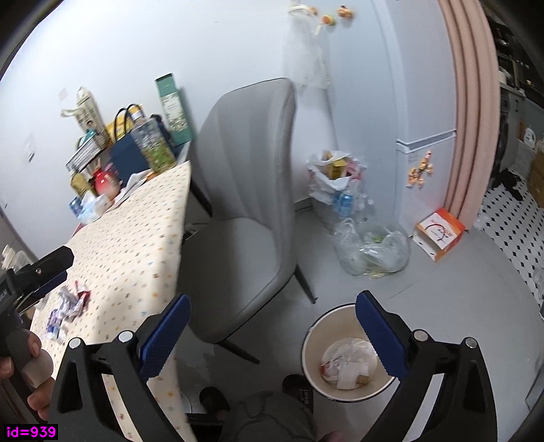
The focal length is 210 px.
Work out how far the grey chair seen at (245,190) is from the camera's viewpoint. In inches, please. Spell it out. twenty-eight inches
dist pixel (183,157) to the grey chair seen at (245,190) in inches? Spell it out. ten inches
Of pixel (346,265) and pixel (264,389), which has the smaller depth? pixel (264,389)
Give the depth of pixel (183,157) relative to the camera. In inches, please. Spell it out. twenty-six inches
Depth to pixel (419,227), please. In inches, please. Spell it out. thirty-five inches
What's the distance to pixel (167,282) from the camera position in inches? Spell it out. eleven inches
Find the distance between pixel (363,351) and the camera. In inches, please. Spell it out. twenty-two inches
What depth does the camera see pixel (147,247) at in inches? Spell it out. twelve inches
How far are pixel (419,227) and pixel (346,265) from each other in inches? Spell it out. eighteen inches
